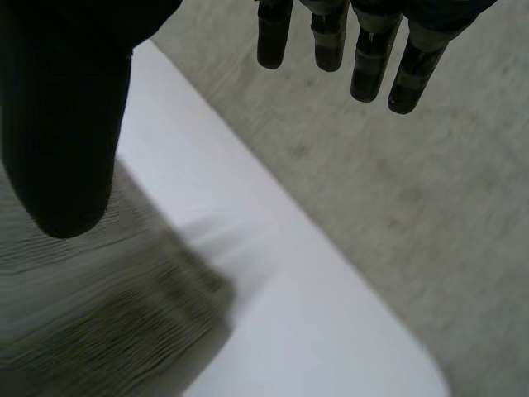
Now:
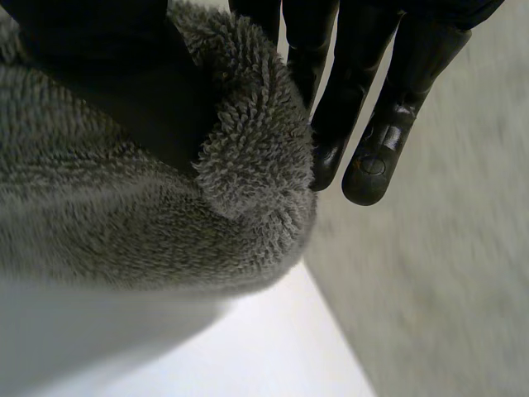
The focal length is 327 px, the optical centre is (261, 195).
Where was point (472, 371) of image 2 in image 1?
[467, 248]
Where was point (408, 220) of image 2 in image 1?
[376, 115]
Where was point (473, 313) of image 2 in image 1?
[458, 191]
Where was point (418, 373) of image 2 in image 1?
[417, 265]
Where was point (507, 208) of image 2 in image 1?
[472, 74]
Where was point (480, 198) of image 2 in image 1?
[444, 72]
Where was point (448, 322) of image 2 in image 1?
[436, 208]
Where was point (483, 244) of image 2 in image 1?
[455, 119]
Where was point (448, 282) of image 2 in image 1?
[428, 167]
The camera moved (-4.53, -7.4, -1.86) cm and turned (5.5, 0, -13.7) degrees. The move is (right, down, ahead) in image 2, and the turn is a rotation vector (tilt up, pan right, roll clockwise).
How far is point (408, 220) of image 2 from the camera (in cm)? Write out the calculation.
Same point in image 1: (376, 115)
Lens distortion: small
With the camera's turn undone = (376, 115) rotated by (-5.5, 0, 13.7) degrees = (386, 176)
Parallax in y = 176 - 220 = -44 px
Pixels from centre = 176 - 195 = -19 px
Depth = (focal length * move down - pixels from centre * move ahead) / parallax = (327 * (-7.4) - (-19) * (-1.86)) / (-44) = (-2419.8 - 35.34) / (-44) = -2455.14 / (-44) = 55.8 cm
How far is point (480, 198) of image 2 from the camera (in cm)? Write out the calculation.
Same point in image 1: (444, 72)
Lens distortion: small
With the camera's turn undone = (444, 72) rotated by (-5.5, 0, 13.7) degrees = (459, 151)
Parallax in y = 151 - 198 = -47 px
Pixels from centre = 151 - 195 = -44 px
Depth = (focal length * move down - pixels from centre * move ahead) / parallax = (327 * (-7.4) - (-44) * (-1.86)) / (-47) = (-2419.8 - 81.84) / (-47) = -2501.64 / (-47) = 53.2 cm
